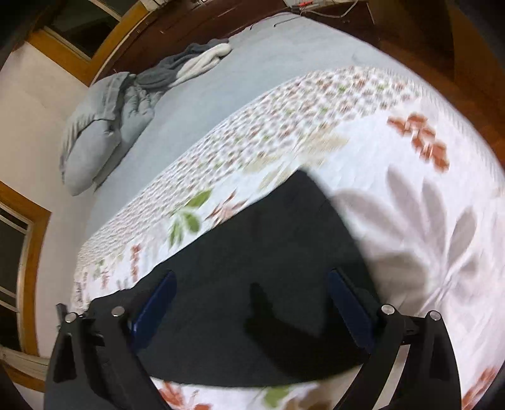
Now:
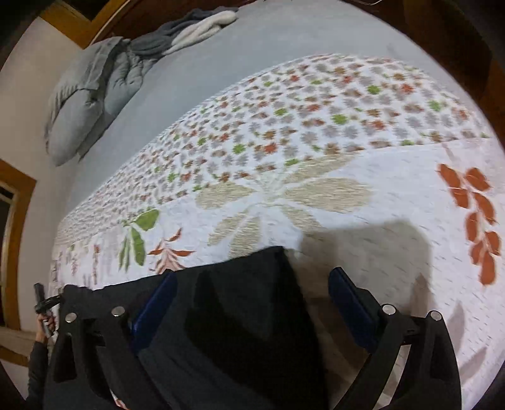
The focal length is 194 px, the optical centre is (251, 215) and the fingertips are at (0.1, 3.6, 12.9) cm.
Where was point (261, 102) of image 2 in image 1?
[274, 110]
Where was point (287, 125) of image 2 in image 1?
[294, 119]
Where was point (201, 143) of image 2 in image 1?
[237, 140]
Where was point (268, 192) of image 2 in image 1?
[291, 155]
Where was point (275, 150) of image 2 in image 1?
[290, 134]
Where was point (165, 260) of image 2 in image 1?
[223, 215]
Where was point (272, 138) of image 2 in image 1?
[286, 128]
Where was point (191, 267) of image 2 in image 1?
[246, 208]
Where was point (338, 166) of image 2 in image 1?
[327, 133]
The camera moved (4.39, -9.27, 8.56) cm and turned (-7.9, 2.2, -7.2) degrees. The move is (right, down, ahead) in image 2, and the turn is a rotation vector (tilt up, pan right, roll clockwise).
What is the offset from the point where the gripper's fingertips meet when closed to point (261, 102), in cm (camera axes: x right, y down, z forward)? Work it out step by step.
Match in image 1: (274, 110)
Lens distortion: too large to triangulate
Estimated depth ~ 20.3 cm
Right of the camera ~ 1.2 cm
Down from the camera ~ -13.5 cm
Offset = (right, down, depth) - fingertips = (1.2, -13.5, 20.3) - (0.1, 3.6, 12.9) = (1.1, -17.1, 7.4) cm
Between the fingers? no
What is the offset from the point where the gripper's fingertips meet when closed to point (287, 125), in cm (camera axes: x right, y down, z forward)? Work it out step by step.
Match in image 1: (294, 119)
Lens distortion: too large to triangulate
Estimated depth ~ 17.2 cm
Right of the camera ~ 3.5 cm
Down from the camera ~ -8.8 cm
Offset = (right, down, depth) - fingertips = (3.5, -8.8, 17.2) - (0.1, 3.6, 12.9) = (3.4, -12.4, 4.3) cm
Between the fingers? no
